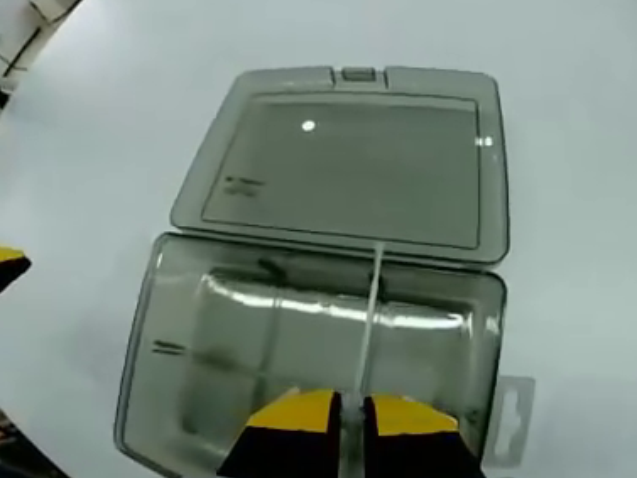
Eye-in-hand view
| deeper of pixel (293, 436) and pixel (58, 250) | pixel (58, 250) |
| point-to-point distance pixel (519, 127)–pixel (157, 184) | 249 millimetres |
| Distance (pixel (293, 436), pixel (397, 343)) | 95 millimetres |
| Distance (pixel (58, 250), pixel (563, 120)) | 402 millimetres |
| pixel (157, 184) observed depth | 242 millimetres |
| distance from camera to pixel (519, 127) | 188 millimetres |
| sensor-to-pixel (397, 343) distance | 164 millimetres |
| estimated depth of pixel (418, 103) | 186 millimetres |
